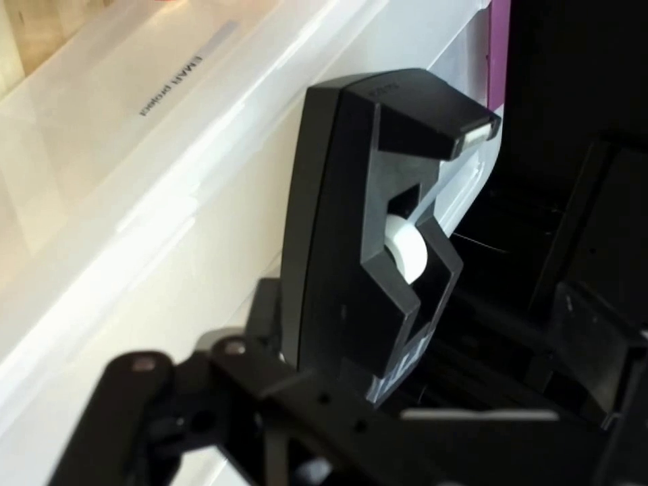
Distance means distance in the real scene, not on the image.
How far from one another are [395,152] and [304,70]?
4.9cm

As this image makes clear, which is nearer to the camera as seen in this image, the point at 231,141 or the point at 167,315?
the point at 231,141

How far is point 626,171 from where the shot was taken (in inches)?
24.06

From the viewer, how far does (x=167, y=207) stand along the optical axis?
0.169m

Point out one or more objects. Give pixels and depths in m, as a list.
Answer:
- tape holder (328, 250): 0.215 m

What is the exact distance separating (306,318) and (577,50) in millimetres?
554

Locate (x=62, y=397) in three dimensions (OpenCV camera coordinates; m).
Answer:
(-0.090, 0.053, 0.172)

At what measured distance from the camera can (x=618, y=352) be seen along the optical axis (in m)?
0.126

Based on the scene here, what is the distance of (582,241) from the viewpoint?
0.682 metres

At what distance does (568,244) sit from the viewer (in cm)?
69.7

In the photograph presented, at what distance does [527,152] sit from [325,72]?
571 millimetres

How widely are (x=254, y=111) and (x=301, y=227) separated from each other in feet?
0.197

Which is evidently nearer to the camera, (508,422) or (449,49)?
(508,422)

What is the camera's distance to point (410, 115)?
0.586 feet

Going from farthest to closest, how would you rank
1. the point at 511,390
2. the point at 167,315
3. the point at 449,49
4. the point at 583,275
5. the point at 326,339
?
1. the point at 511,390
2. the point at 583,275
3. the point at 449,49
4. the point at 326,339
5. the point at 167,315

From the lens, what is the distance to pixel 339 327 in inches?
9.12

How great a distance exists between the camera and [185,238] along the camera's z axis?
189 mm

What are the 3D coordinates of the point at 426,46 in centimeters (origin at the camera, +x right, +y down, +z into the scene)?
(5.6, -10.6, 26.7)
